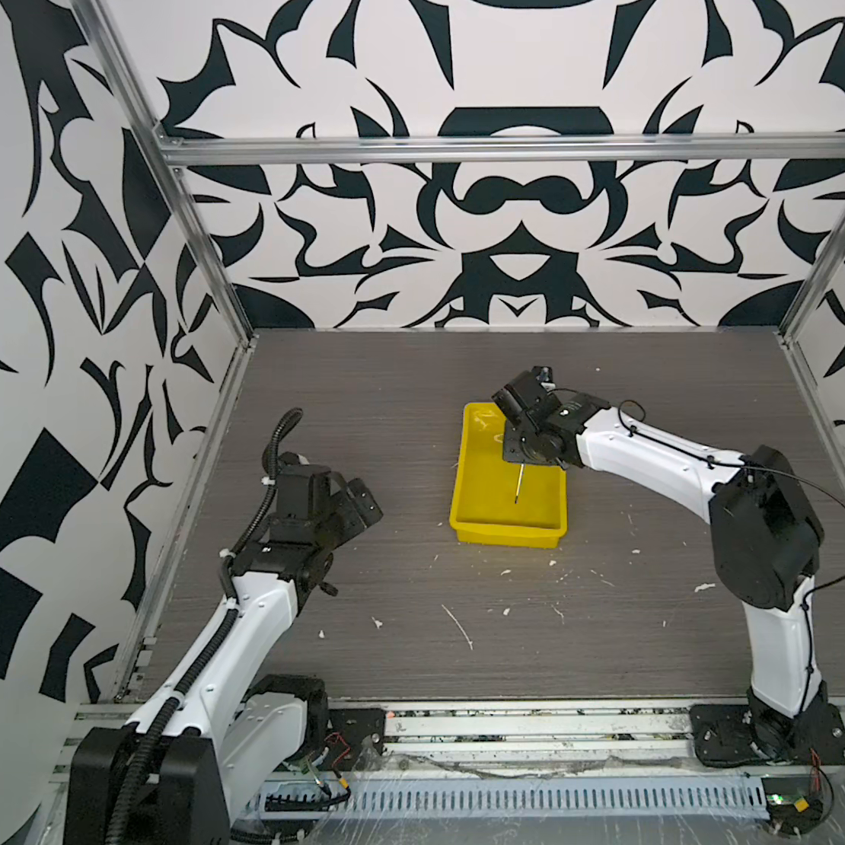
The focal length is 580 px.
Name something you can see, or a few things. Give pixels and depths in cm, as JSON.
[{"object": "aluminium corner frame post", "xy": [204, 250], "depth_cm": 109.4}]
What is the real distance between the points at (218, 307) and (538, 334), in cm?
66.9
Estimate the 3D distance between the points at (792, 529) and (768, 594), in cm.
6.6
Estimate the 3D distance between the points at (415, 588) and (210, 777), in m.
0.477
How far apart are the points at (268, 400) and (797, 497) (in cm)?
104.4
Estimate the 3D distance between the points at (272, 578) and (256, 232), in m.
0.740
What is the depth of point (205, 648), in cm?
48.1
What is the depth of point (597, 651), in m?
0.828
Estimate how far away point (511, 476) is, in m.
0.939
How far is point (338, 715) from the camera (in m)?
0.765
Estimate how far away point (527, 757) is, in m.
0.744
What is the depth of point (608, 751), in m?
0.748
